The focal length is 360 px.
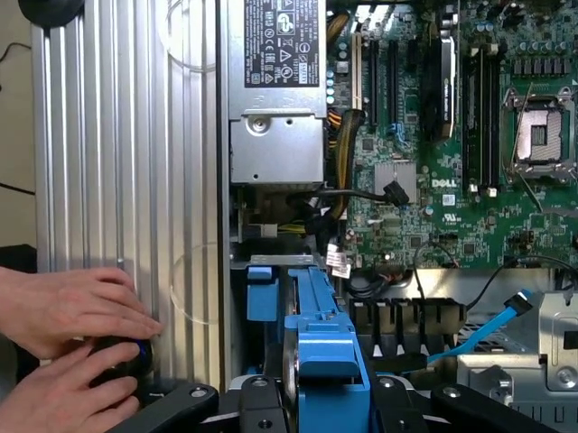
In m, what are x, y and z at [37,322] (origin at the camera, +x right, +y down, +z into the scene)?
(-0.247, 0.100, 0.346)

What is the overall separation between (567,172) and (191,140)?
1.368 feet

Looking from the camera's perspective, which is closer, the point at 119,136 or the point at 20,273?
the point at 20,273

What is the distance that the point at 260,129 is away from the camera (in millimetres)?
243

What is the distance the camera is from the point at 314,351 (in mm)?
100

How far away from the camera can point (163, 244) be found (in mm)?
421

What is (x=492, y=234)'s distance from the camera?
0.387m

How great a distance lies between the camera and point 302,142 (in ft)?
0.793

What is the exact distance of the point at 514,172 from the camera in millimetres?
380

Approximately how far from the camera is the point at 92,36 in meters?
0.414

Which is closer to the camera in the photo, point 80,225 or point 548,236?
point 548,236

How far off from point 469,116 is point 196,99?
304mm

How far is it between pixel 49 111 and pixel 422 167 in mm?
437

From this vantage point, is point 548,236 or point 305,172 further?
point 548,236

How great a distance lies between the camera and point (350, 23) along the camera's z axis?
15.06 inches

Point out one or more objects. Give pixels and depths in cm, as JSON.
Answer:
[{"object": "ribbed grey panel", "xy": [135, 134], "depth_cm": 41.8}]

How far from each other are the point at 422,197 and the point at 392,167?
0.048 metres

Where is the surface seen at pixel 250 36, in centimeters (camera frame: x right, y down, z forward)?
(-2.5, -12.4, 23.8)
